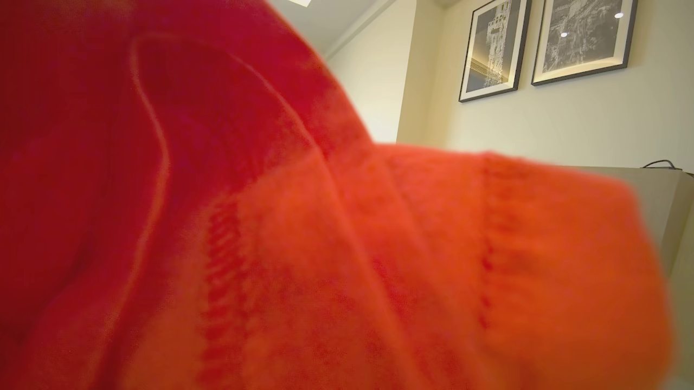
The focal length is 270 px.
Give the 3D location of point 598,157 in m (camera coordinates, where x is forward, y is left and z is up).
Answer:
(1.098, -1.067, 0.158)

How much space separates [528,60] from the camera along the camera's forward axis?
139.0cm

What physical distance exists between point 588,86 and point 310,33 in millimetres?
2577

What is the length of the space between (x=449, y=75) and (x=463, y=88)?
192 millimetres

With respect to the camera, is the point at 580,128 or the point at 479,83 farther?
the point at 479,83

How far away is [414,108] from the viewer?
2.022 m

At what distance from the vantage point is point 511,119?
1462mm

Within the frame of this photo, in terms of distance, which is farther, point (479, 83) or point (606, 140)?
point (479, 83)

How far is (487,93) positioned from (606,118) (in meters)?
0.644

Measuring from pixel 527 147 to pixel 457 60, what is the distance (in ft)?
2.750

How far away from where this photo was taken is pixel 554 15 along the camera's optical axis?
1281mm

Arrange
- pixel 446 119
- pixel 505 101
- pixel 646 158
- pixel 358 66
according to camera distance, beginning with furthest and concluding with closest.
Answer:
pixel 358 66 → pixel 446 119 → pixel 505 101 → pixel 646 158

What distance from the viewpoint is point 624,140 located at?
1025mm

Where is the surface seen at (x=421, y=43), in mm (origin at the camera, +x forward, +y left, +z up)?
(1952, -556, 1116)

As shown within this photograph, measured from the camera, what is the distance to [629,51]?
3.329 ft

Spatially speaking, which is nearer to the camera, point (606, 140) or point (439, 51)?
point (606, 140)

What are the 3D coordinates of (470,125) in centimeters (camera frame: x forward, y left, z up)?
(169.8, -79.5, 44.4)

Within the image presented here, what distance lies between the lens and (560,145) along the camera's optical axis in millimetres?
1235

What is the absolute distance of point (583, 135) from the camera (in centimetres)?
115.6

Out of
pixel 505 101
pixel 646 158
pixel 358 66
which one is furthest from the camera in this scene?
pixel 358 66

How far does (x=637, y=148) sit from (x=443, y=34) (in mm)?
1469

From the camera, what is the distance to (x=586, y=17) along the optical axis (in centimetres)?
115.7

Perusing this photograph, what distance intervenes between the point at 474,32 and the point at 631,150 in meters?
1.167
